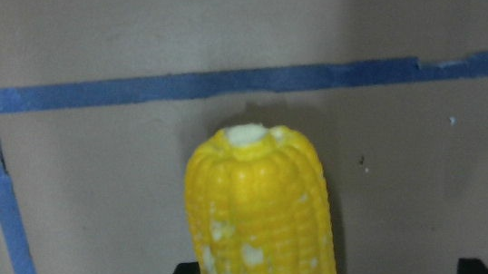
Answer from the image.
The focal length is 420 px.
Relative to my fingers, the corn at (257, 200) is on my left.
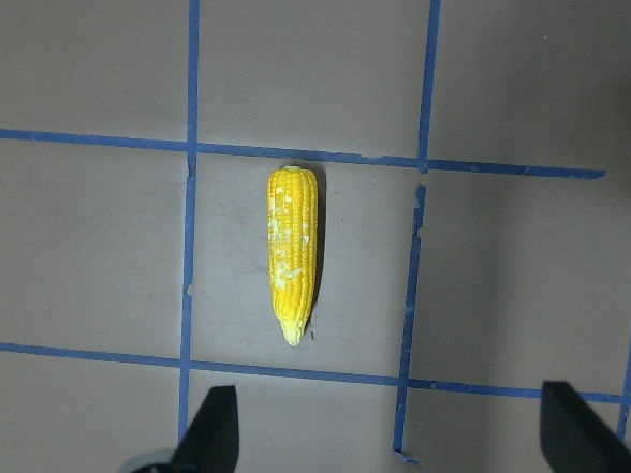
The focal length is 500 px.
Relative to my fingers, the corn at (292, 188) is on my left.
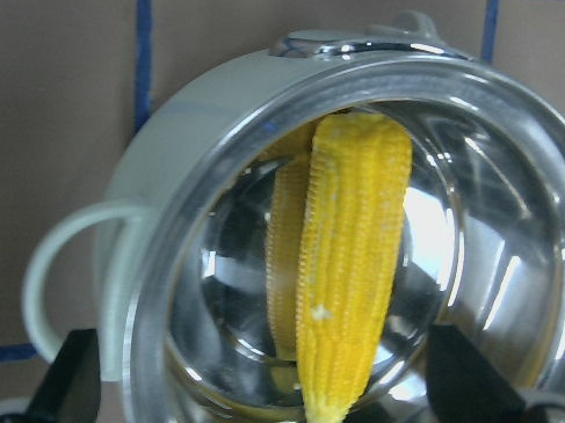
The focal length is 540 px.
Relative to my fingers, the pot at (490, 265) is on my right.
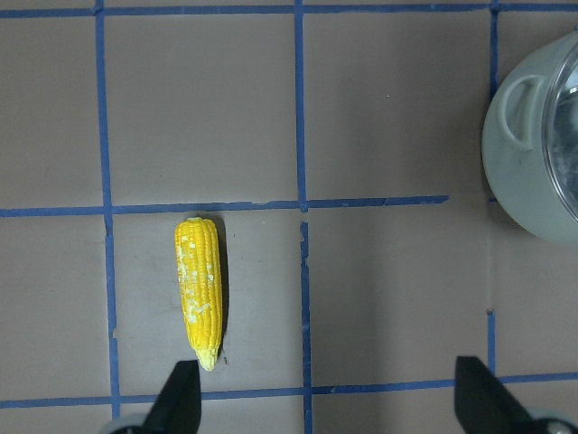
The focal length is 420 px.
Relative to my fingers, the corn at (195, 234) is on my left.
